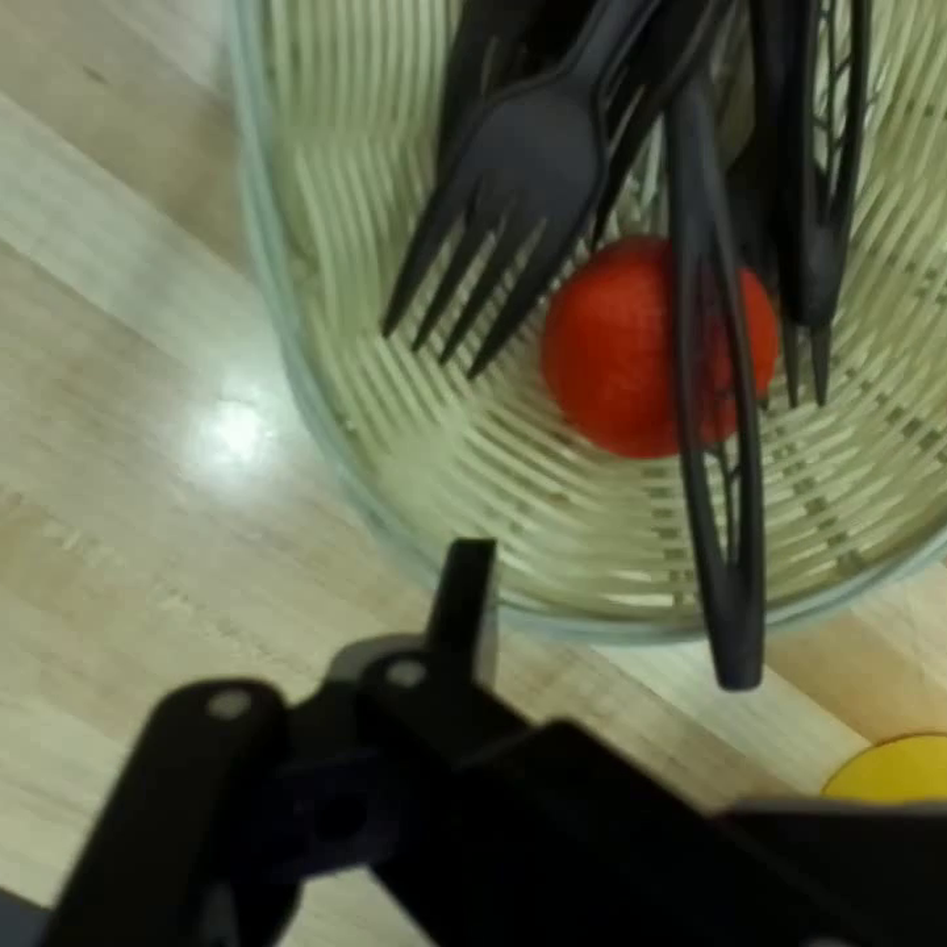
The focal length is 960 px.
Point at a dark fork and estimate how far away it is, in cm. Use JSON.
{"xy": [818, 175], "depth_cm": 18.5}
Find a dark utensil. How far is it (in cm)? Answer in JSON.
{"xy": [520, 186], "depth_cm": 16.0}
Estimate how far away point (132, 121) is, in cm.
20.0
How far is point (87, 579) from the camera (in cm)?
24.9
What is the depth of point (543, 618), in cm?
18.1
